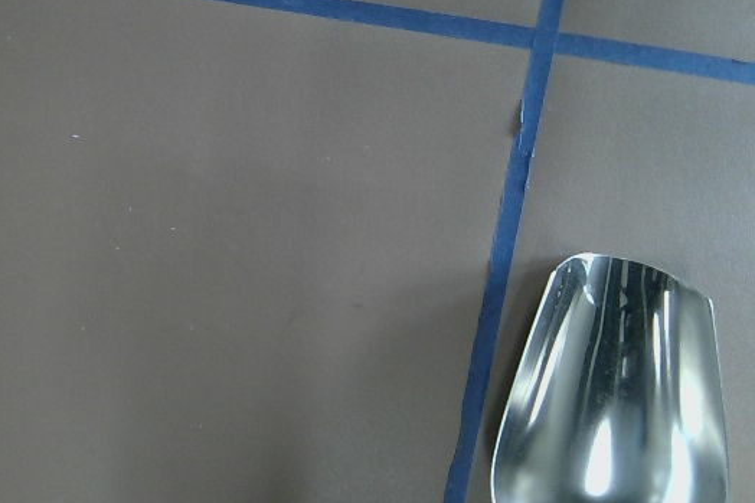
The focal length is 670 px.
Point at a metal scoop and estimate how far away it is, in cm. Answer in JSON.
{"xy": [613, 476], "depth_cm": 28.6}
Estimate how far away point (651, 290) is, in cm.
29.4
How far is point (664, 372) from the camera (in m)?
0.288
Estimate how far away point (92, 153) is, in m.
0.327
